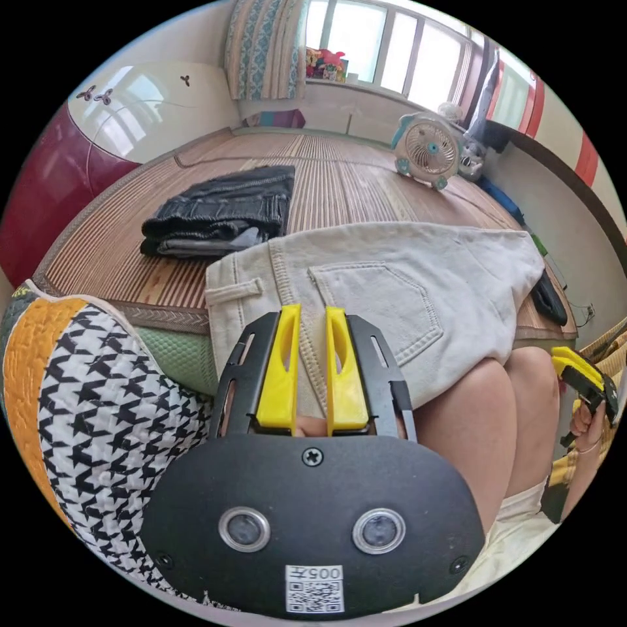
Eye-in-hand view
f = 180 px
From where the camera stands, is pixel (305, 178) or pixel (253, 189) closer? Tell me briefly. It looks like pixel (253, 189) is nearer.
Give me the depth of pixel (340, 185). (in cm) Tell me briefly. About 44 cm.
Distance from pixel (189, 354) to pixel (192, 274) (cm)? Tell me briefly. 13 cm
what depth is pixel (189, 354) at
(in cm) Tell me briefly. I'd say 20 cm.
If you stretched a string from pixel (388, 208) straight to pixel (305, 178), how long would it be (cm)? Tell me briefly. I'd say 26 cm.
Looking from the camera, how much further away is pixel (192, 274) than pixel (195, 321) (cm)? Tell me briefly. About 3 cm.
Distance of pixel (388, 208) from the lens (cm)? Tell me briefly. Maybe 40 cm.
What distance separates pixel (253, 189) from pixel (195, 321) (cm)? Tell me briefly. Roughly 28 cm.
